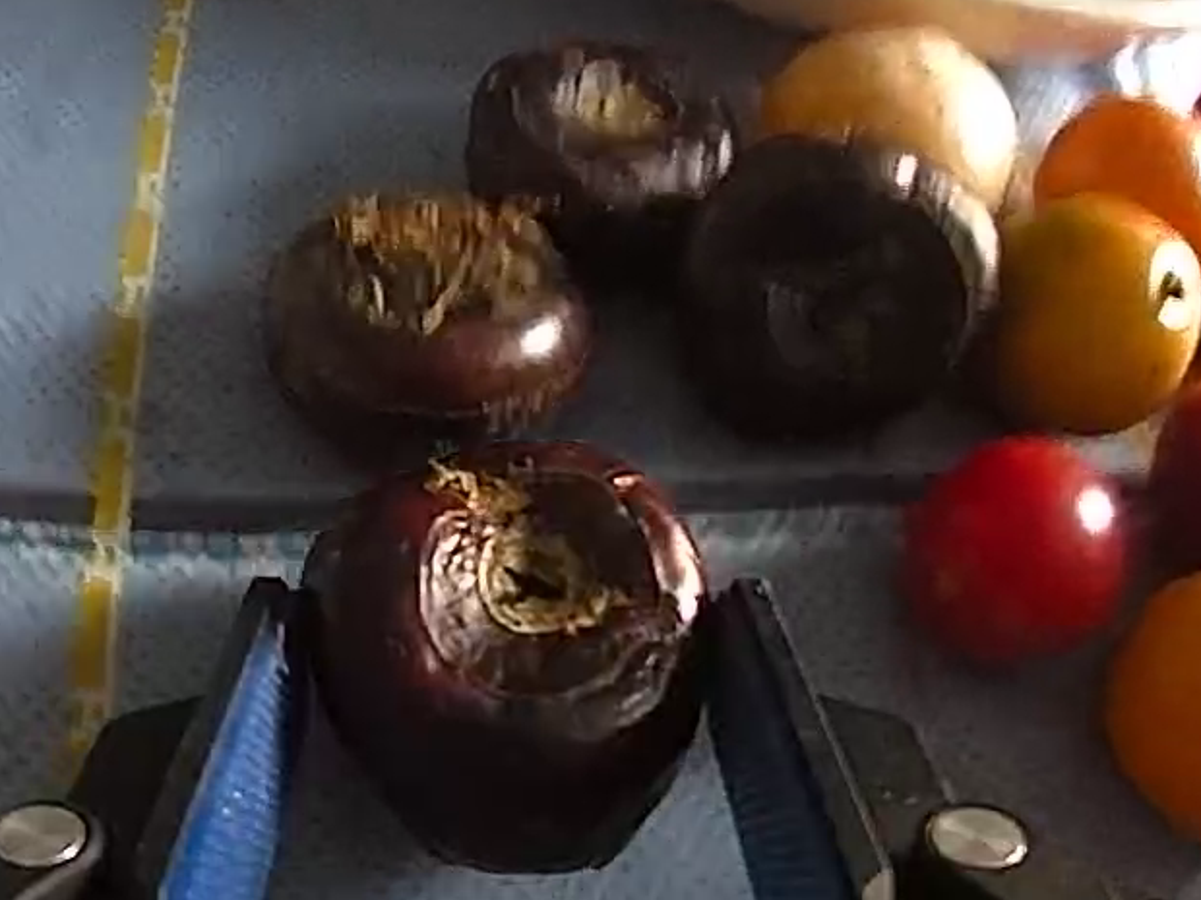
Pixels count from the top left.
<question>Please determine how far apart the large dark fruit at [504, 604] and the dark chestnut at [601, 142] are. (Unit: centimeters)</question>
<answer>7.7 centimeters</answer>
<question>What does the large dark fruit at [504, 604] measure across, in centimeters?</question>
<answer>3.6 centimeters</answer>
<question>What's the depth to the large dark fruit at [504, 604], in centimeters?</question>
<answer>11.3 centimeters</answer>
